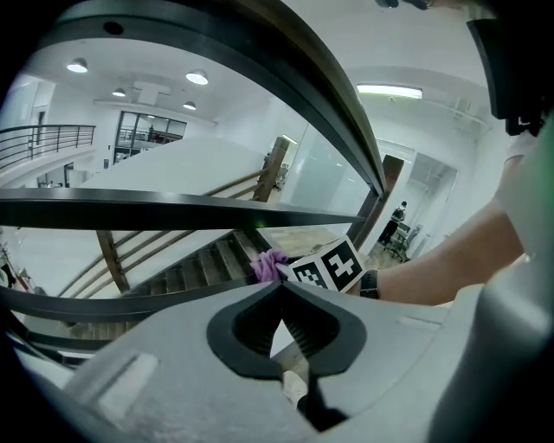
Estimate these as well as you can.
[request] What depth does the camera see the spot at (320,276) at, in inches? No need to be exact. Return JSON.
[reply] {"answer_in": 7}
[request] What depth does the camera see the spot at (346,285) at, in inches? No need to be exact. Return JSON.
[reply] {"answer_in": 7}
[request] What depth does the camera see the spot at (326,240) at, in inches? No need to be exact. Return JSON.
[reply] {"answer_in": 89}
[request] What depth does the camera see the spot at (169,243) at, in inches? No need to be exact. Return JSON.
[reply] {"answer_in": 52}
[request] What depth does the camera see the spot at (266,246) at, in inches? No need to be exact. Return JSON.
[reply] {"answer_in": 61}
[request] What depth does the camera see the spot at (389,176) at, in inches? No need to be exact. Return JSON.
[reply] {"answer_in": 28}
